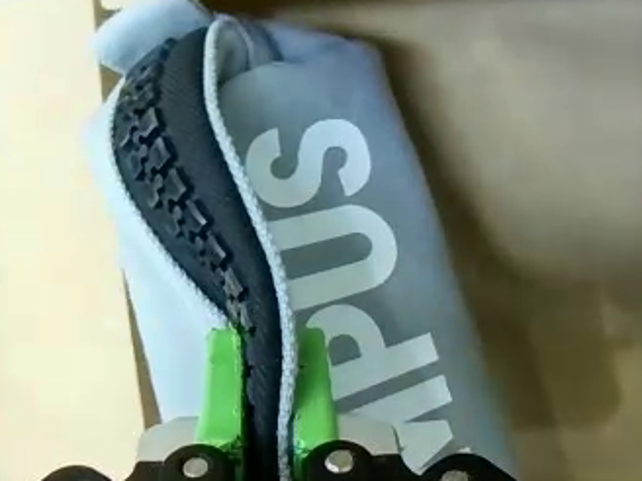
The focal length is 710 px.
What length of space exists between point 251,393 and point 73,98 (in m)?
0.125

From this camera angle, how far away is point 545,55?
0.714ft

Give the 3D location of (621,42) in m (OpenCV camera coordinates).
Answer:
(0.095, -0.060, 0.204)

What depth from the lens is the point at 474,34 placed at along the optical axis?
227 mm

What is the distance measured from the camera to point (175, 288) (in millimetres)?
146

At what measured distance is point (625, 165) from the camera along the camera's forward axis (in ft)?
0.699

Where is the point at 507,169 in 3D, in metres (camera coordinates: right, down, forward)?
(0.063, -0.023, 0.233)

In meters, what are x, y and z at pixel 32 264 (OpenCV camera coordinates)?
(-0.102, 0.009, 0.240)

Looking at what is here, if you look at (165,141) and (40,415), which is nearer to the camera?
(165,141)

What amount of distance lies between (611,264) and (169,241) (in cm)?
14.9

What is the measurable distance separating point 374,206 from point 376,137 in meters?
0.019

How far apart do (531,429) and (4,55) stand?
0.231 metres

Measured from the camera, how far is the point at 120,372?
0.746 feet

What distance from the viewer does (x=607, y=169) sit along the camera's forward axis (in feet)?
0.709

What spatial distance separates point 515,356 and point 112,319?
140 mm

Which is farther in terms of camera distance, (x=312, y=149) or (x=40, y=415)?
(x=40, y=415)

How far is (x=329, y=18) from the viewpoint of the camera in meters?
0.252

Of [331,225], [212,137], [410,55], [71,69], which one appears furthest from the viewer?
[410,55]

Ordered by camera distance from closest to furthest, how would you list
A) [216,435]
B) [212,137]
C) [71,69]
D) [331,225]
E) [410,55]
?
[216,435]
[212,137]
[331,225]
[71,69]
[410,55]

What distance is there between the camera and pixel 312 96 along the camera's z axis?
0.177 m

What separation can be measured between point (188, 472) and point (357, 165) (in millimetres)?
95

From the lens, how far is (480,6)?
0.734ft

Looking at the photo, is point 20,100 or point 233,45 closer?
point 233,45
